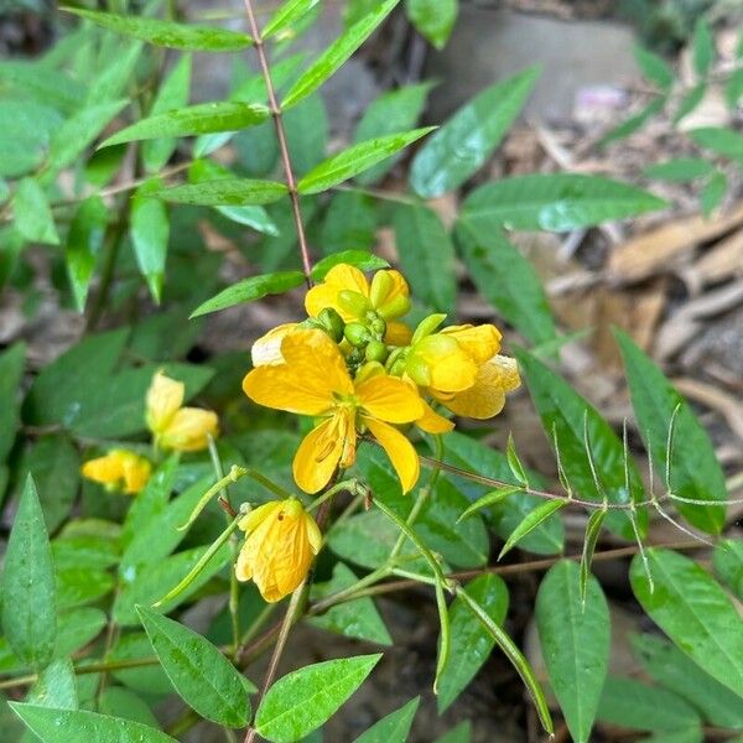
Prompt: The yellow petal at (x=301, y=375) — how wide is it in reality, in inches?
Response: 0.5 in

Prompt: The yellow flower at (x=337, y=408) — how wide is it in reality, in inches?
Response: 1.2 in

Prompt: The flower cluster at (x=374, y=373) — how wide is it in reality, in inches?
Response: 1.8 in

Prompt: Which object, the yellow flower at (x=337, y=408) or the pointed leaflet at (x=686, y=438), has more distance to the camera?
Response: the pointed leaflet

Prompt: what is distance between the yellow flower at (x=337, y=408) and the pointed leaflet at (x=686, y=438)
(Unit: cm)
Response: 8.9 cm

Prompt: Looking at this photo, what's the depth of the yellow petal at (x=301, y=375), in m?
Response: 0.230 m

